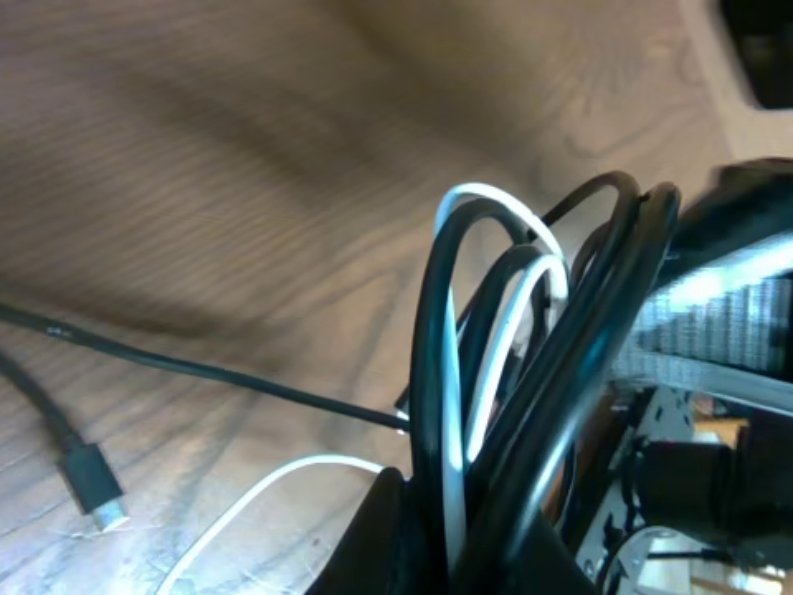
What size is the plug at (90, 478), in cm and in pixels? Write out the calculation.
Physical size ≈ 3.3 cm
Opposite edges: (74, 448), (116, 527)
Size in pixels = √((116 - 74)² + (527 - 448)²) = 89 px
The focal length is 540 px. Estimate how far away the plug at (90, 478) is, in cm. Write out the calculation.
Distance from the camera = focal length · physical size / size in pixels = 540 · 3.3 / 89 = 20.0 cm
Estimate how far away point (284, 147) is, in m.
0.266
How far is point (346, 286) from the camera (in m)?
0.279
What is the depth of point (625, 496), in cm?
38.0
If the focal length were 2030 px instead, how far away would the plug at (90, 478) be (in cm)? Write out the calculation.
Distance from the camera = focal length · physical size / size in pixels = 2030 · 3.3 / 89 = 75.3 cm
